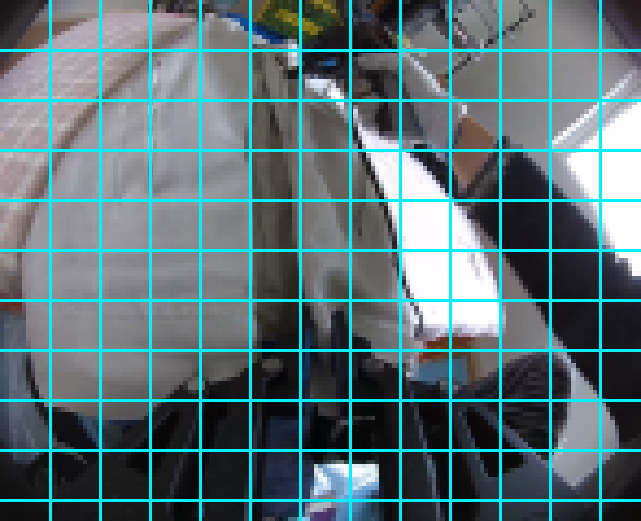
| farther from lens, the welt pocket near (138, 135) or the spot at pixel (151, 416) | the welt pocket near (138, 135) |
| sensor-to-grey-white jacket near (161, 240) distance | 9.9 cm |
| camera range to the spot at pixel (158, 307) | 8.8 cm |
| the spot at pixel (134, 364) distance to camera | 7.3 cm |
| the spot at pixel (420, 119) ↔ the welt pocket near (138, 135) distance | 23.2 cm |
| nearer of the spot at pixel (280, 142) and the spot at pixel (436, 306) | the spot at pixel (280, 142) |
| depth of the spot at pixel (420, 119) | 19.7 cm |
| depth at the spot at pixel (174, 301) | 9.3 cm |
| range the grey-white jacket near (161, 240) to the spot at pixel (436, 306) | 30.9 cm |
